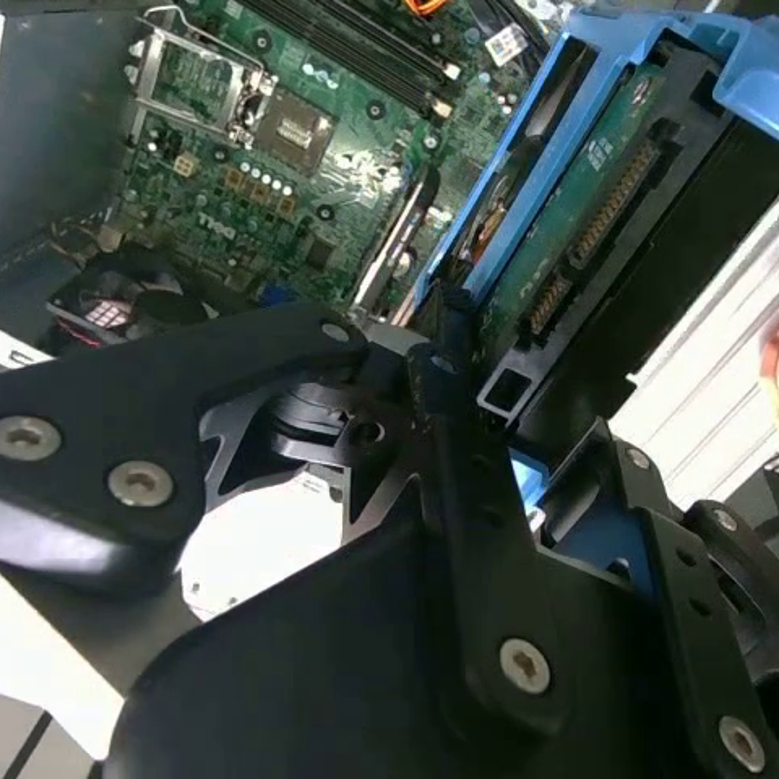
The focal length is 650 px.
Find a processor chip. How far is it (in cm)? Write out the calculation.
Pixel: (294, 133)
Endpoints: (265, 117), (325, 147)
Size in the image = sqrt((325 - 265)^2 + (147 - 117)^2) = 67 px
True size ≈ 4.1 cm
Distance = focal length * true size / size in the image = 650 * 4.1 / 67 = 39.8 cm
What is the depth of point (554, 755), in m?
0.062
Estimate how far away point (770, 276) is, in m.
0.465
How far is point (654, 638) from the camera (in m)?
0.079
